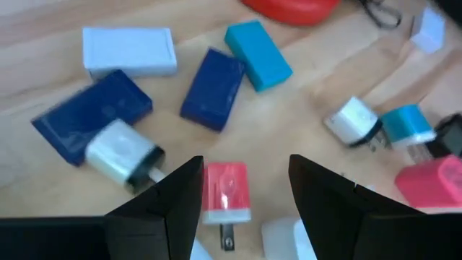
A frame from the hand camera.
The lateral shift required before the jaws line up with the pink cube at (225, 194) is 1.4 centimetres to the left.
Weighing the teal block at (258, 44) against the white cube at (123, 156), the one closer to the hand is the white cube.
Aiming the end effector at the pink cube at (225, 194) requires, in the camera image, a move down.
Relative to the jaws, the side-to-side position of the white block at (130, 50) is 8.3 centimetres to the left.
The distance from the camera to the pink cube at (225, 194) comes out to 13.8 centimetres.
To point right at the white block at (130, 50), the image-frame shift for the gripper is up.
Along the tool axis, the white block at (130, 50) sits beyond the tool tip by 8.3 centimetres.
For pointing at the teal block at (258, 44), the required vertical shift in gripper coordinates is up.
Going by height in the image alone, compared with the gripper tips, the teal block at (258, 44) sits higher.
